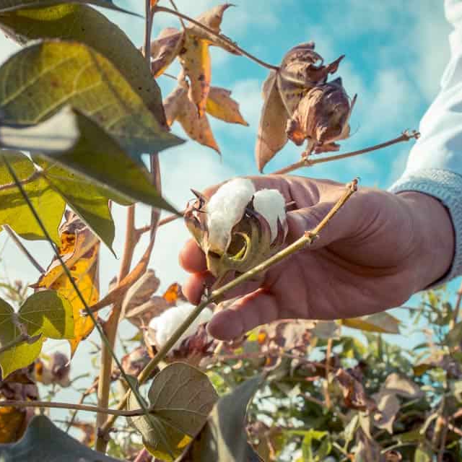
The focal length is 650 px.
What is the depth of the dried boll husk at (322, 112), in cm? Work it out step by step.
Endpoints: (323, 82), (322, 152)
Actual size ~ 4.9 cm
Size in the image = sqrt((323 - 322)**2 + (152 - 82)**2) = 70 px
Depth = focal length * actual size / size in the image = 650 * 4.9 / 70 = 45.5 cm
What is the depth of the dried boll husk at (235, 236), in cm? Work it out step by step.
Endpoints: (194, 239), (284, 196)
Actual size ~ 4.9 cm
Size in the image = sqrt((284 - 194)**2 + (239 - 196)**2) = 100 px
Depth = focal length * actual size / size in the image = 650 * 4.9 / 100 = 31.9 cm
